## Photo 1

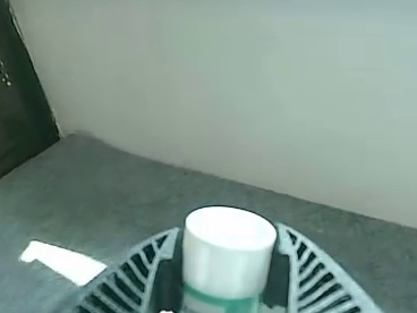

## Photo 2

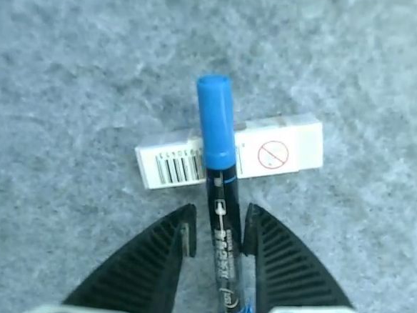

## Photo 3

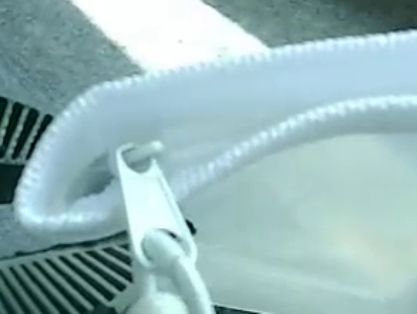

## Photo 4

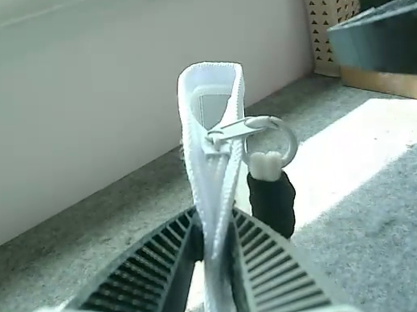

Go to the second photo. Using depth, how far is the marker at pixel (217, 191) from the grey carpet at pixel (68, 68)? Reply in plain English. It's about 65 mm.
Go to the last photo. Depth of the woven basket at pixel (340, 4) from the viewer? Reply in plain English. It's 613 mm away.
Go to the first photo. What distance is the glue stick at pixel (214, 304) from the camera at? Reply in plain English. 119 mm from the camera.
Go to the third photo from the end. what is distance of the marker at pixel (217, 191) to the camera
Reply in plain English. I'd estimate 101 mm.
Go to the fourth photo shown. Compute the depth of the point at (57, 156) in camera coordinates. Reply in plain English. The depth is 482 mm.
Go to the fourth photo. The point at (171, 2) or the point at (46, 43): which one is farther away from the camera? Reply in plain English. Probably the point at (171, 2).
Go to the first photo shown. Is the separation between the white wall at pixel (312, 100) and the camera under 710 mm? Yes.
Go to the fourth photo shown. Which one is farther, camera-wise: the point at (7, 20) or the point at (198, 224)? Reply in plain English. the point at (7, 20)
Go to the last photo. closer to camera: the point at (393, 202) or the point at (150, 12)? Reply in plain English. Should be the point at (393, 202).
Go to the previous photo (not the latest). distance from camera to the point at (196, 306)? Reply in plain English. Maybe 110 mm.
